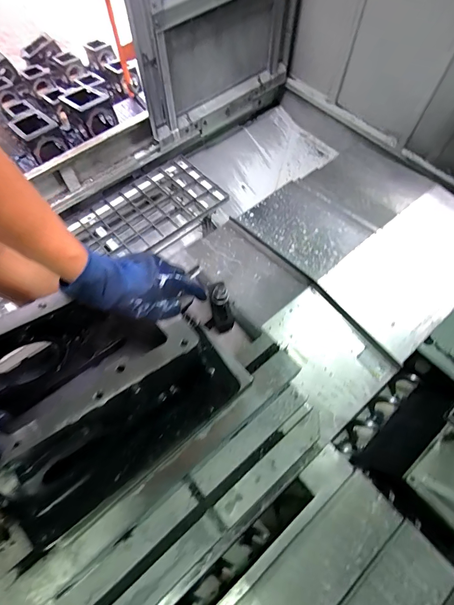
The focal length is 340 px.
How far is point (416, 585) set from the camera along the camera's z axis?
92.3 centimetres

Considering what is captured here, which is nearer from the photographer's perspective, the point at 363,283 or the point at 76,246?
the point at 76,246

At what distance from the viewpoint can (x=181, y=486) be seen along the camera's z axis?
0.69 metres

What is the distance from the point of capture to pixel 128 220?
133.3cm

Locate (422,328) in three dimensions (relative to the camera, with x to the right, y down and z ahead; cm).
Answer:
(58.4, 7.8, 102.3)

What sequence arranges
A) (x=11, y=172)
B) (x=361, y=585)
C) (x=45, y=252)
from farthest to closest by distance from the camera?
(x=361, y=585) > (x=45, y=252) > (x=11, y=172)

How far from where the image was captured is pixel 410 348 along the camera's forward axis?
99.0 centimetres

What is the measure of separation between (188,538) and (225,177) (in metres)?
1.52

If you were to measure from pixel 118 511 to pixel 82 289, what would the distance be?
38.2 cm

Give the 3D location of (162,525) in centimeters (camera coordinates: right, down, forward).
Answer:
(-12.5, 43.5, 64.5)

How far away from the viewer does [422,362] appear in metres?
1.41

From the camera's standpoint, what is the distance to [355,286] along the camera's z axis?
103.2cm

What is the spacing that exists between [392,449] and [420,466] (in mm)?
104

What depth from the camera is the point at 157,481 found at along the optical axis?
57.5cm

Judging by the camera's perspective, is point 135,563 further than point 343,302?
No

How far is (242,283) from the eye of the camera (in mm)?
1078

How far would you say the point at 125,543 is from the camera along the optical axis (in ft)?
2.00

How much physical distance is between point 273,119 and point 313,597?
196.3 cm

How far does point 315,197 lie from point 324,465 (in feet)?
2.97

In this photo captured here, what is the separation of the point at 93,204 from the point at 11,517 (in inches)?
44.06

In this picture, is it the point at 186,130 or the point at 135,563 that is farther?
the point at 186,130

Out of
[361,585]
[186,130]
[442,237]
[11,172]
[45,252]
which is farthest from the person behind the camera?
[186,130]

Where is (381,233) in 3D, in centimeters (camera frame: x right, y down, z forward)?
(50.0, -22.2, 111.6)
